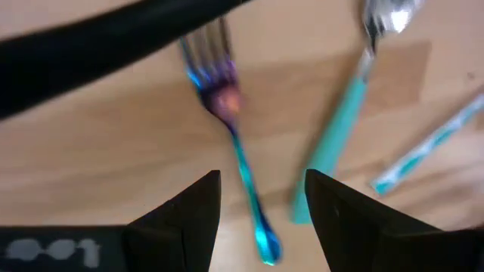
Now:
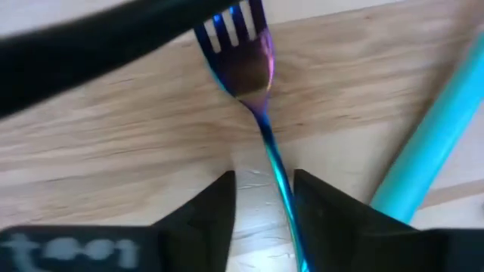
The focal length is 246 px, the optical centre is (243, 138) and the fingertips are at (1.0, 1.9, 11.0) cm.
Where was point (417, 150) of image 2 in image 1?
[322, 145]
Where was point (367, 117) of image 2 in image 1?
[293, 126]
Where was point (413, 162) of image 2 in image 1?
[320, 153]
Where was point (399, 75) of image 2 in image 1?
[310, 101]
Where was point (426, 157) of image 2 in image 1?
[327, 149]
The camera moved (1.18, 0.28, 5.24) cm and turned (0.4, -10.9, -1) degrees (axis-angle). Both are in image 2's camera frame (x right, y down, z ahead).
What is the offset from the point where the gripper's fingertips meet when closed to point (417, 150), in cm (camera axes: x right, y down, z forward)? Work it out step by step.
Match in image 1: (322, 145)
Lens distortion: small
With the camera's turn undone = (322, 145) rotated by (-0.4, 10.9, 1) degrees = (378, 149)
Parallax in x = 378 - 417 = -39 px
Pixels from centre = 378 - 243 = 135 px
Depth = (focal length * move right - pixels from centre * move ahead) / parallax = (246 * 1.18 - 135 * 5.24) / (-39) = (290.28 - 707.4) / (-39) = -417.12 / (-39) = 10.7 cm
Right of the camera = (x - centre x) * depth / focal length = (417 - 243) * 10.7 / 246 = 7.6 cm
Down from the camera = (y - centre y) * depth / focal length = (150 - 138) * 10.7 / 246 = 0.5 cm
From the fingertips = (right, down, depth) - fingertips = (7.6, 0.5, 10.7) - (1.0, 1.9, 11.0) = (6.6, -1.4, -0.3) cm
Would the fingertips close on that exact spot? no
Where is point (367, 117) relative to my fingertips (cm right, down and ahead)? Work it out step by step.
Match in image 1: (293, 126)
Lens distortion: small, but the parallax is too slight for a reliable depth
Depth: about 10.0 cm
Right of the camera = (x - centre x) * depth / focal length = (367 - 243) * 10.0 / 246 = 5.0 cm
Down from the camera = (y - centre y) * depth / focal length = (117 - 138) * 10.0 / 246 = -0.9 cm
From the fingertips = (right, down, depth) - fingertips = (5.0, -0.9, 10.0) - (1.0, 1.9, 11.0) = (4.0, -2.8, -1.0) cm
Would the fingertips close on that exact spot? no
